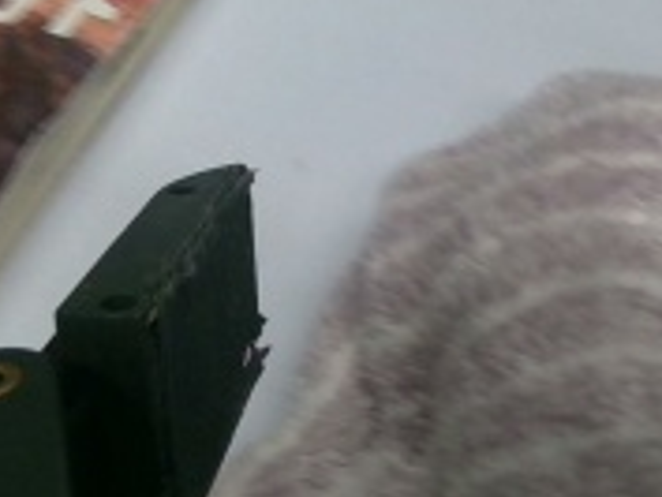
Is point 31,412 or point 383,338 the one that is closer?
point 31,412

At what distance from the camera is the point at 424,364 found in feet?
0.51

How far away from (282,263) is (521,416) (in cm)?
8.3

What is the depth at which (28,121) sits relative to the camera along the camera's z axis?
0.20 m

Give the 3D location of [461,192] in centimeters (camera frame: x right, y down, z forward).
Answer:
(2.7, -1.2, 16.6)

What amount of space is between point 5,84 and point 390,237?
0.11 metres

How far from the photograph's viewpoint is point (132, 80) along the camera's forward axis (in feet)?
0.74

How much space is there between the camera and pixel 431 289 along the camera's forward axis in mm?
157

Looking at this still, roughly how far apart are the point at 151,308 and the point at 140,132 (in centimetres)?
15.2

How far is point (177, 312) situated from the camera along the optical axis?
0.07m

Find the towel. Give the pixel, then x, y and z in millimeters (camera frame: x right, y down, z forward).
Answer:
(540, 383), at (34, 21, 128)

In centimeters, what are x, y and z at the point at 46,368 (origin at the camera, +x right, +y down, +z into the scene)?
(-2.3, 1.0, 7.0)

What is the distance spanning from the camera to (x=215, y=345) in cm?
8.4

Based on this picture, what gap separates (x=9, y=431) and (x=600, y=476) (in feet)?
0.28

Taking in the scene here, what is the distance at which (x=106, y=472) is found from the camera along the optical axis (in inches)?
2.93

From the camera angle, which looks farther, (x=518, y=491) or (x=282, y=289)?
(x=282, y=289)

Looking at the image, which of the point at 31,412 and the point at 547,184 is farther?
the point at 547,184

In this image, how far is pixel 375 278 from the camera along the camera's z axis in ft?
0.57
